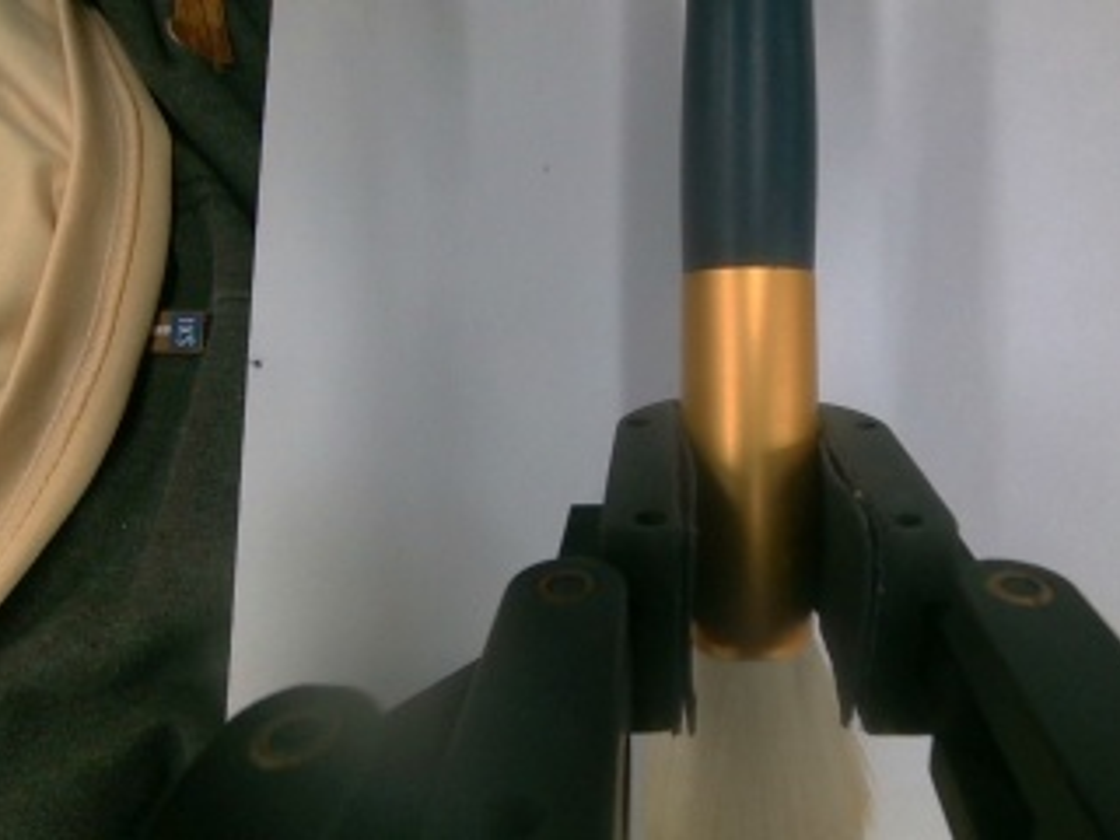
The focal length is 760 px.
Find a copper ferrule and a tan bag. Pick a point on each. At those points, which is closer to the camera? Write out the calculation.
Copper ferrule: pixel (747, 393), depth ≈ 7.8 cm
Tan bag: pixel (54, 138), depth ≈ 22.4 cm
Comparison: 7.8 < 22.4
Answer: copper ferrule
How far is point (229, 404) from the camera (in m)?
0.212
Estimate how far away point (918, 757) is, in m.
0.145
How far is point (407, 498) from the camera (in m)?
0.160
